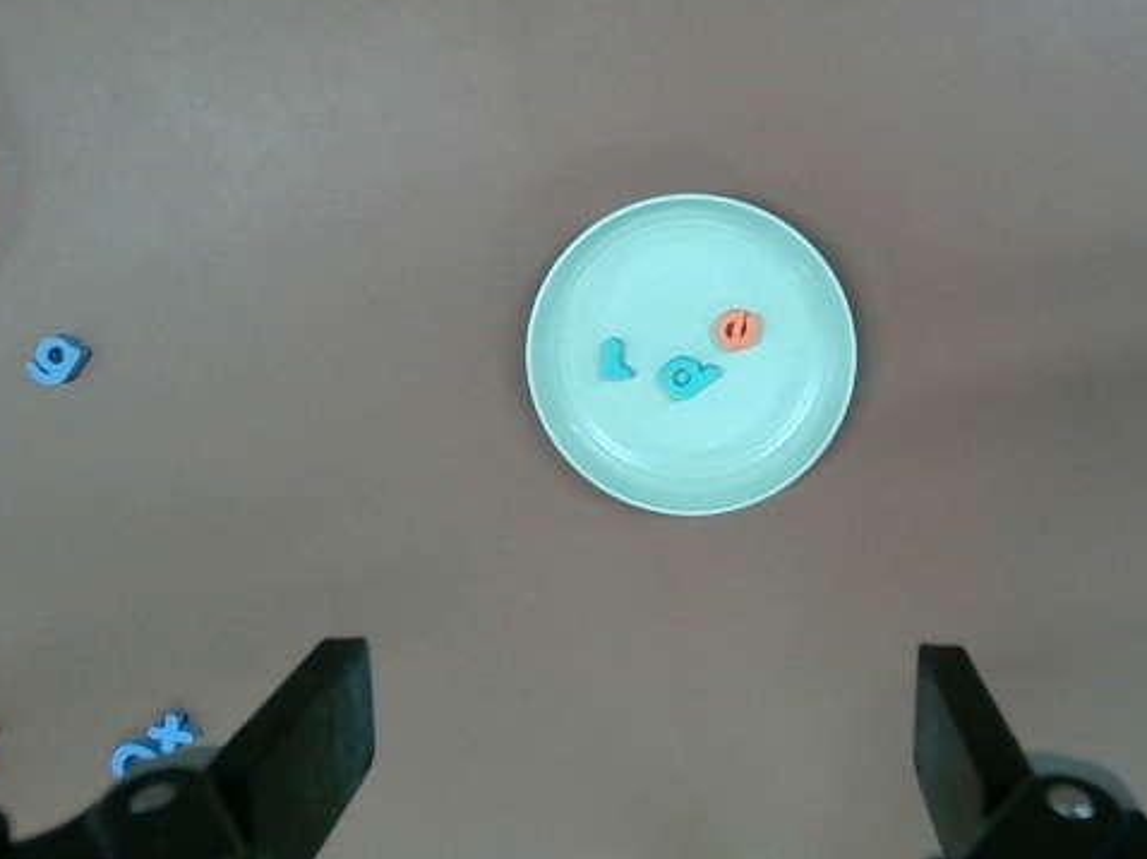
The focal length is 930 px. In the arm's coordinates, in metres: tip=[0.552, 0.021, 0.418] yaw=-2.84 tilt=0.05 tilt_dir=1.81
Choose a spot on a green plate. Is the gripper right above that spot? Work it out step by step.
Green plate: pixel (661, 459)
Going straight down, the gripper lands at: (691, 314)
Gap right in the image ≈ -0.022 m
Gap up in the image ≈ -0.094 m
Image right, in the arm's axes = (cos(yaw), sin(yaw)) = (cos(-2.84), sin(-2.84)) = (-0.955, -0.297)
Image up, in the arm's axes = (-sin(yaw), cos(yaw)) = (0.297, -0.955)
Move = gap right · image right + gap up · image up = -0.022 · (-0.955, -0.297) + (-0.094) · (0.297, -0.955) = (-0.007, 0.096) m
Target = tip + move = (0.552, 0.021) + (-0.007, 0.096) = (0.545, 0.117) m
Length of the move = √((-0.007)² + 0.096²) = 0.096 m
Lined up (within 0.02 m)? 0.096 ≥ 0.02, so no
